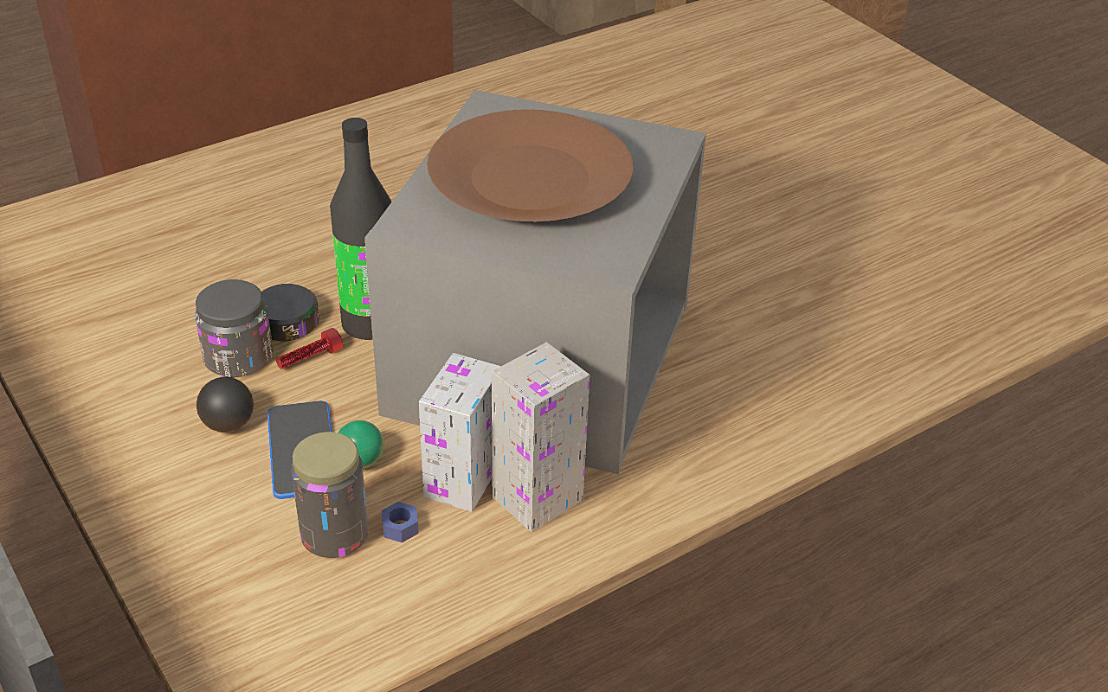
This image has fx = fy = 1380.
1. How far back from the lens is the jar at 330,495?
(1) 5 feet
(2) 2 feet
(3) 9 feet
(1) 5 feet
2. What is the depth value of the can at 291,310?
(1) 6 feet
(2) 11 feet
(1) 6 feet
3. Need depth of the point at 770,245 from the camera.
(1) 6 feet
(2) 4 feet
(1) 6 feet
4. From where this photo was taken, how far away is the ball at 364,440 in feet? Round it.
5 feet
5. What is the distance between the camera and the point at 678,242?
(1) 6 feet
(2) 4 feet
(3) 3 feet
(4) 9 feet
(1) 6 feet
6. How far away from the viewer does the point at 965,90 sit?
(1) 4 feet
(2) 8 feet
(2) 8 feet
